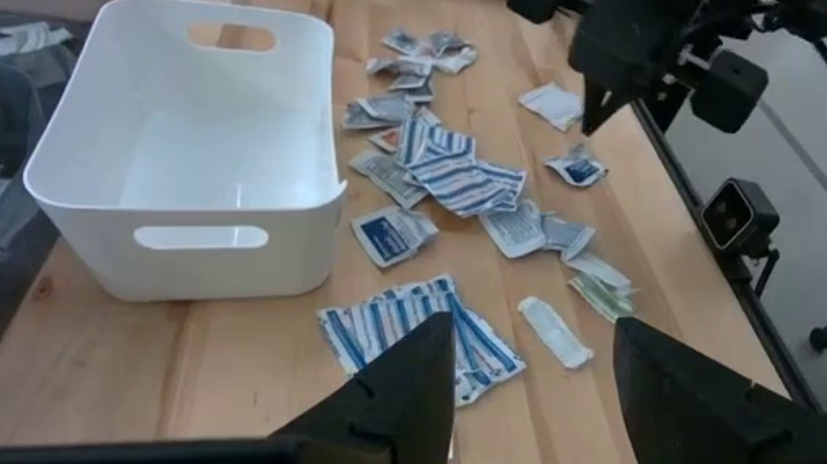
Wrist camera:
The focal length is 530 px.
Are my finger tips less than 31 centimetres off from the white packet at 544,319?
yes

